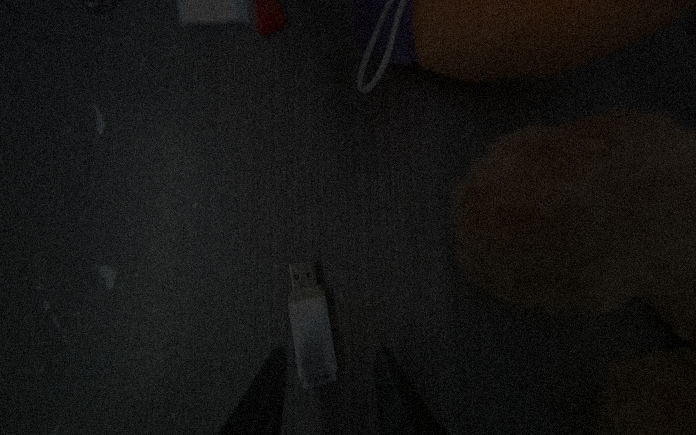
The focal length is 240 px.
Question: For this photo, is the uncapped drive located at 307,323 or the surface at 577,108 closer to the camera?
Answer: The uncapped drive located at 307,323 is nearer the lens.

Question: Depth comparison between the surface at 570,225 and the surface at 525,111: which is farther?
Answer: The surface at 525,111, I'd say.

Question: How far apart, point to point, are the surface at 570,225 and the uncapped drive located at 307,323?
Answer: ~0.100 m

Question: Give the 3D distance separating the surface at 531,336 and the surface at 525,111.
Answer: Best guess: 0.120 m.

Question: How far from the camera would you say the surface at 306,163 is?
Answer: It's about 0.131 m away.

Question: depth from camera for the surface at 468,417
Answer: Maybe 0.121 m.

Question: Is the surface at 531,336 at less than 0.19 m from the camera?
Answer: Yes

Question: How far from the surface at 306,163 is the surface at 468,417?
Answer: That's roughly 0.145 m.

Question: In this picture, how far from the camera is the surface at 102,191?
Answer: 0.122 m from the camera.

